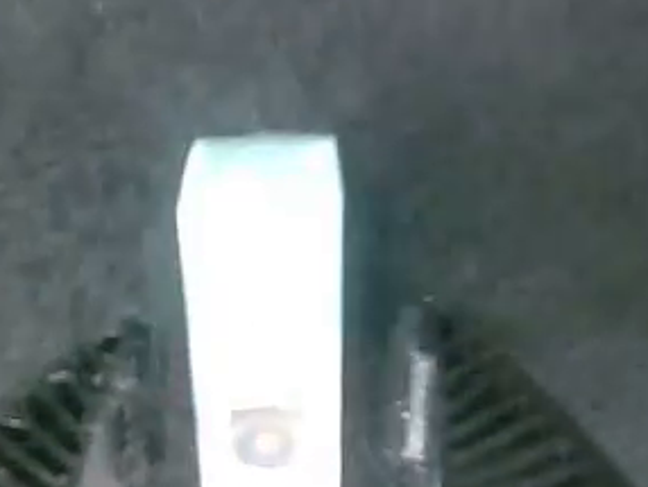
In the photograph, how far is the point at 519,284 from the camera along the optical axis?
13.1 cm

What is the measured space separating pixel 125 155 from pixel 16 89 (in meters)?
0.015

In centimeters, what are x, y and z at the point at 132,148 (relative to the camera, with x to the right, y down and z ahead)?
(-2.4, -1.2, 12.5)

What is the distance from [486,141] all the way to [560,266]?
0.065 feet

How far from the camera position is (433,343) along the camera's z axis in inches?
4.93

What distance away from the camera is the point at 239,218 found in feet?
0.393

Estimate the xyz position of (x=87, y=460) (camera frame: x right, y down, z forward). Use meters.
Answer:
(-0.025, 0.023, 0.107)

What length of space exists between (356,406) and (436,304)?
18 millimetres

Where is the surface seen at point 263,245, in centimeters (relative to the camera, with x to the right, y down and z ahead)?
(-0.7, 0.0, 12.1)

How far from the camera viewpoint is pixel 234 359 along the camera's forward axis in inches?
4.90

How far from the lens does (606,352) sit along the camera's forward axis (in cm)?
13.7

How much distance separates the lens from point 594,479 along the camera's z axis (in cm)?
10.4

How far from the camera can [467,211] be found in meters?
0.126

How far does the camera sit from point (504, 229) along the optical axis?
0.418 ft

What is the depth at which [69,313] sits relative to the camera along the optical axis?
137 millimetres

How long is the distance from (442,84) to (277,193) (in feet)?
0.074

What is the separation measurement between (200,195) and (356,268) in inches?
0.97
